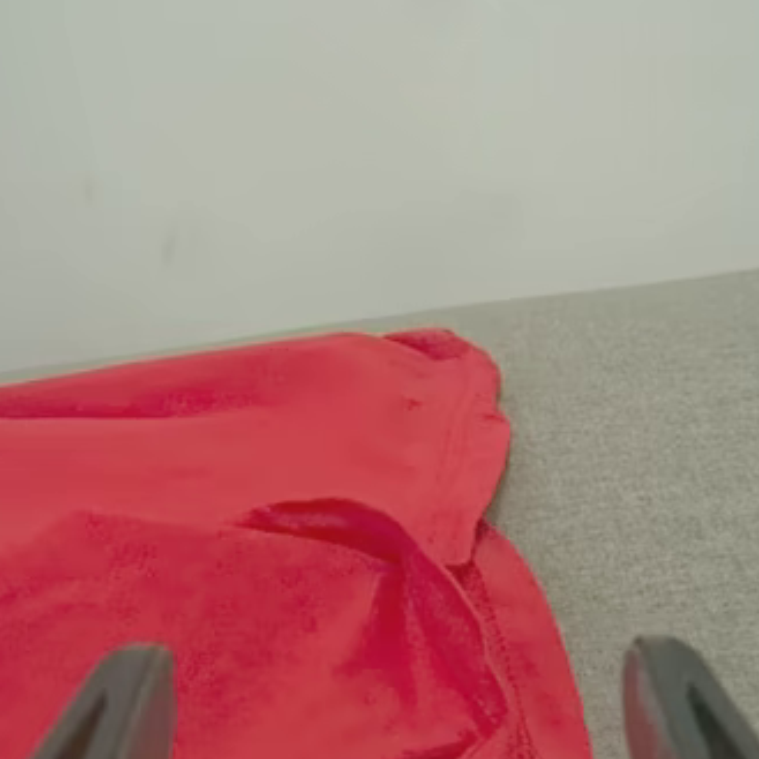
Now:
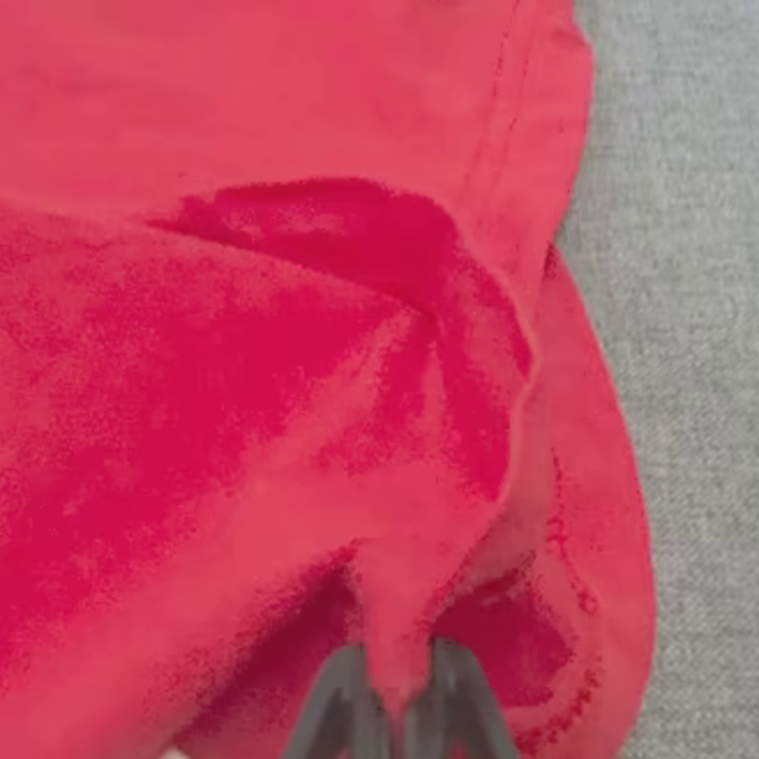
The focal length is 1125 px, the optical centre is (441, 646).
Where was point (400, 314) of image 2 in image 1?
[381, 564]
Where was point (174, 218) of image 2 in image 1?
[246, 520]
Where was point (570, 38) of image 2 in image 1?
[496, 419]
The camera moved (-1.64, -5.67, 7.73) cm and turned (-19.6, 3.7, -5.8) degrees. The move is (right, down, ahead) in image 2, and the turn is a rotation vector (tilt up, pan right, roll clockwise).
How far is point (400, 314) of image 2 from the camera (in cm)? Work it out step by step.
Match in image 1: (381, 564)
Lens distortion: small
Corrected for the turn = (381, 564) rotated by (19.6, -3.7, 5.8) degrees = (329, 139)
Shift in y = 139 - 314 = -175 px
Pixels from centre = 139 - 646 = -507 px
Depth = (focal length · move down - pixels from centre · move ahead) / shift = (1125 · (-5.67) - (-507) · 7.73) / (-175) = (-6378.75 - (-3919.11)) / (-175) = -2459.64 / (-175) = 14.1 cm
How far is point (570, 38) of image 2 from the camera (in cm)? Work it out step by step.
Match in image 1: (496, 419)
Lens distortion: small
Corrected for the turn = (496, 419) rotated by (19.6, -3.7, 5.8) degrees = (473, -24)
Shift in x = 473 - 570 = -97 px
Pixels from centre = 473 - 441 = 32 px
Depth = (focal length · move right - pixels from centre · move ahead) / shift = (1125 · (-1.64) - 32 · 7.73) / (-97) = (-1845 - 247.36) / (-97) = -2092.36 / (-97) = 21.6 cm
